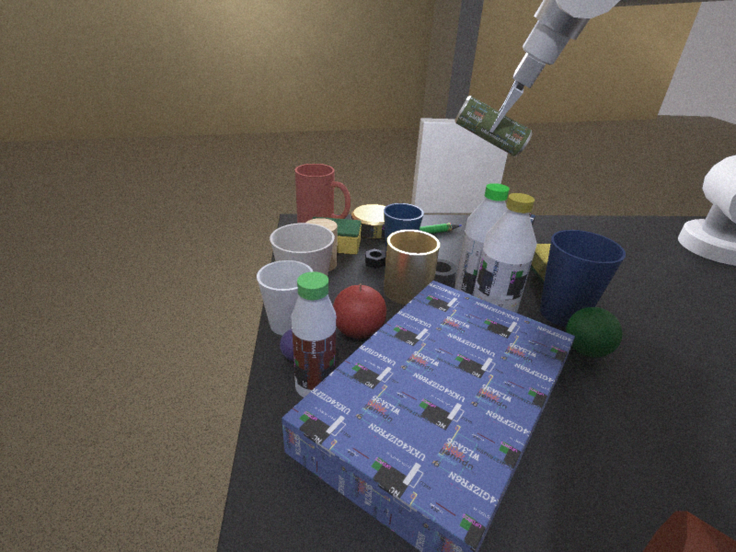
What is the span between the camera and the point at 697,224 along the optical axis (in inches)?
32.86

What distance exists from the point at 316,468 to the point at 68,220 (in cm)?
235.8

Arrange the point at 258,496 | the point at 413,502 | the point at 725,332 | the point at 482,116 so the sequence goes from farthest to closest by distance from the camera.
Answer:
1. the point at 482,116
2. the point at 725,332
3. the point at 258,496
4. the point at 413,502

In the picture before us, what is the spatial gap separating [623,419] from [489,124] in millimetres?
527

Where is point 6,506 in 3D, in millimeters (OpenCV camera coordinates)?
(-825, 527, 996)

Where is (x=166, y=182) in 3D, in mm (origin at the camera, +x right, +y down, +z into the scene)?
(-1232, -572, 2671)

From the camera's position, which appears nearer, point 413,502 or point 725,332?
point 413,502

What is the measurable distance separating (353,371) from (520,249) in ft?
0.807

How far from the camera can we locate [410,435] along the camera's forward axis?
1.253ft

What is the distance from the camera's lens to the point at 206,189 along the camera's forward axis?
8.541ft

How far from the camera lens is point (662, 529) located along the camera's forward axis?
0.631 ft

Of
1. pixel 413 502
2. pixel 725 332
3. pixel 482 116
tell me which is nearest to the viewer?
pixel 413 502

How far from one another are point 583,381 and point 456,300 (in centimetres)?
17.6

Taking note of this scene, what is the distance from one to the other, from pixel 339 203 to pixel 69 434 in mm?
1721

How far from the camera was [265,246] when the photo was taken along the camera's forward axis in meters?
2.066

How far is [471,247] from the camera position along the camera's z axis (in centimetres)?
60.3

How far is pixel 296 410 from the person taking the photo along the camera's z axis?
15.69 inches

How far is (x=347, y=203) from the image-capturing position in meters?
0.777

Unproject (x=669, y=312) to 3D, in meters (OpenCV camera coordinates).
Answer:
(0.447, 0.054, 0.647)

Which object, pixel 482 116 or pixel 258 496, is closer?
pixel 258 496

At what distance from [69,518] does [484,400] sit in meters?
1.053

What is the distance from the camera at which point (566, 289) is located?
571 mm
